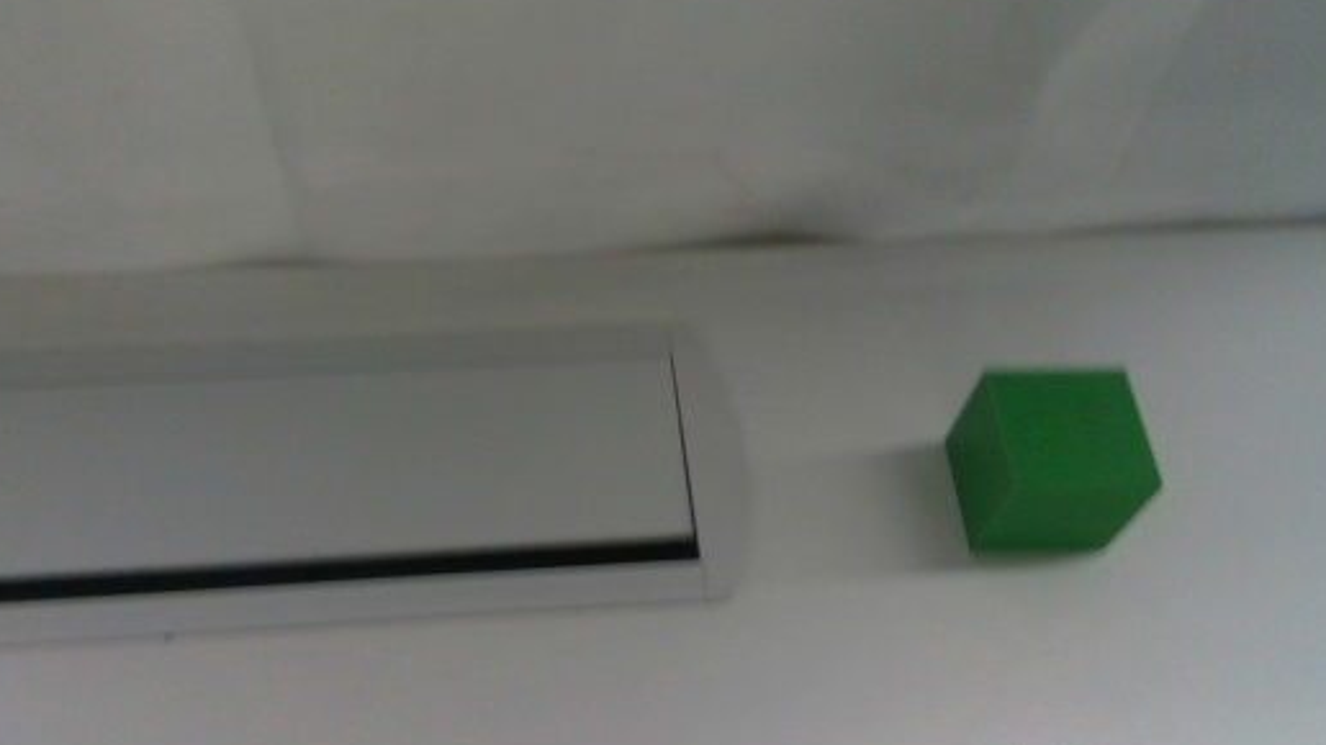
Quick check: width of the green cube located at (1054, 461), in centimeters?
7.1 centimeters
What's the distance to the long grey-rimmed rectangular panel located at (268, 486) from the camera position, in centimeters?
44.5 centimeters
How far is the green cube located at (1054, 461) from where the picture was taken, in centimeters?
39.6 centimeters
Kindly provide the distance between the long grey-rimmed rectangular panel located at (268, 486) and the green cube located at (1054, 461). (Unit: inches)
11.2 inches
